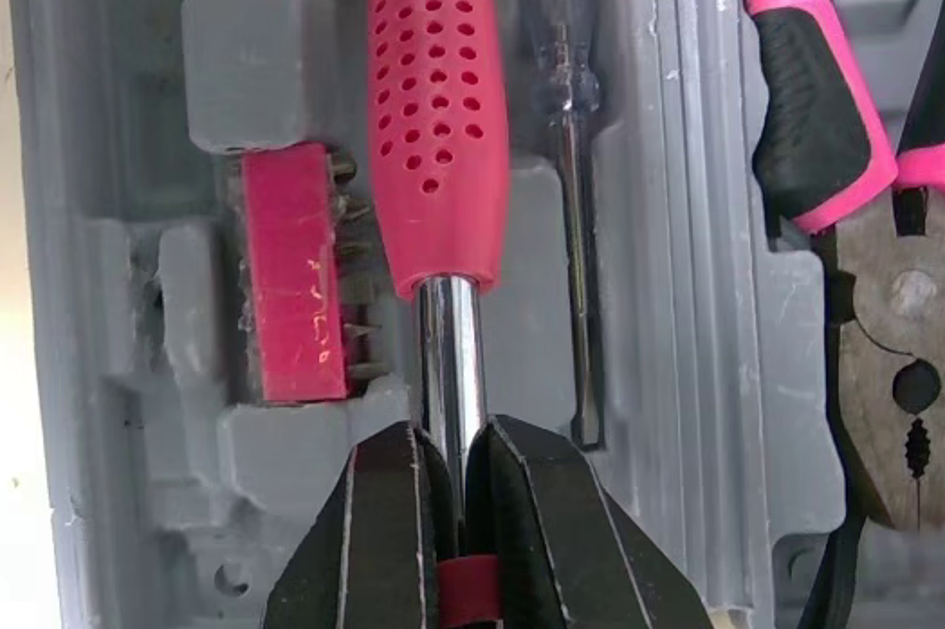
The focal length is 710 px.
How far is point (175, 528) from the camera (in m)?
0.143
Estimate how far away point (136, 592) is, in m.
0.139
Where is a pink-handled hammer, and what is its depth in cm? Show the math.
Location: (437, 130)
Endpoints: (383, 237), (502, 237)
Size in pixels = 502 - 383 = 119 px
Physical size ≈ 1.8 cm
Depth = focal length * physical size / size in pixels = 710 * 1.8 / 119 = 10.7 cm
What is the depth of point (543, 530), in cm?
6.6
